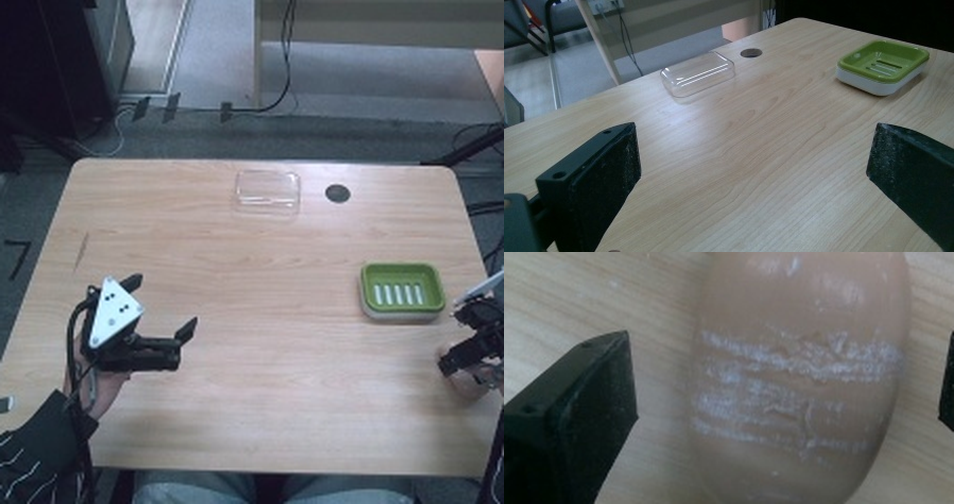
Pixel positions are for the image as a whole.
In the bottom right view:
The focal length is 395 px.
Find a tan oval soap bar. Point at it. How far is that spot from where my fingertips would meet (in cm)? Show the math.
Where the fingertips would meet: at (797, 370), depth: about 11.2 cm
Tan oval soap bar: at (802, 356), depth: about 9.5 cm
Ahead = object depth - fingertip depth = 9.5 - 11.2 = -1.7 cm
Right of the fingertips: about 0.0 cm
Down from the fingertips: about -0.5 cm
Distance = sqrt(ahead^2 + right^2 + down^2) = sqrt((-1.7)^2 + 0.0^2 + (-0.5)^2) = 1.8 cm
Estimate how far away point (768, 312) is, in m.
0.094
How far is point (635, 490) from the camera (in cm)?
13.3
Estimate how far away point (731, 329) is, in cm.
9.5
